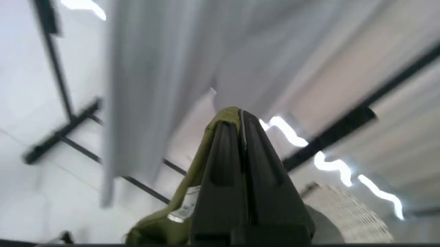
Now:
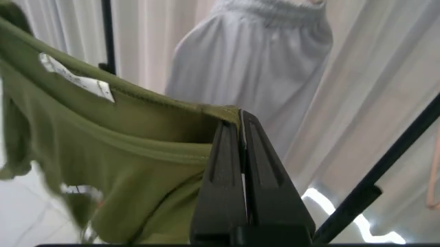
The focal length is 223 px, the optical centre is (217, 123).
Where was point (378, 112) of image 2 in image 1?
[366, 41]
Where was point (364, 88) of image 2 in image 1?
[361, 10]
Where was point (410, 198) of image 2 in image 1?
[366, 132]
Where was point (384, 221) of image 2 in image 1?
[337, 151]
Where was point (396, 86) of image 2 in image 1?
[395, 12]
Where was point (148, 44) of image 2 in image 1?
out of view
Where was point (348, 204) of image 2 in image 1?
[334, 127]
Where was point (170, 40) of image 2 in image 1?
out of view
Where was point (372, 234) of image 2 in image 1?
[324, 161]
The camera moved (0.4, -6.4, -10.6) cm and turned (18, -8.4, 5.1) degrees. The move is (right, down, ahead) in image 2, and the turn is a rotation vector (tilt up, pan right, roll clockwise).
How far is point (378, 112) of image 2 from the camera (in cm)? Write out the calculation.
Match in image 1: (366, 41)
Lens distortion: small
Without the rotation = (366, 41) rotated by (-18, 8.4, -5.1) degrees = (399, 95)
Shift in x = 399 − 378 = 21 px
Pixels from centre = 399 − 217 = 182 px
Depth = (focal length × move right − pixels from centre × move ahead) / shift = (223 × 0.4 − 182 × (-10.6)) / 21 = (89.2 − (-1929.2)) / 21 = 2018.4 / 21 = 96.1 cm
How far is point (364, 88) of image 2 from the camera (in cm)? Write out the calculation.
Match in image 1: (361, 10)
Lens distortion: small
Without the rotation = (361, 10) rotated by (-18, 8.4, -5.1) degrees = (384, 68)
Shift in x = 384 − 364 = 20 px
Pixels from centre = 384 − 217 = 167 px
Depth = (focal length × move right − pixels from centre × move ahead) / shift = (223 × 0.4 − 167 × (-10.6)) / 20 = (89.2 − (-1770.2)) / 20 = 1859.4 / 20 = 93.0 cm
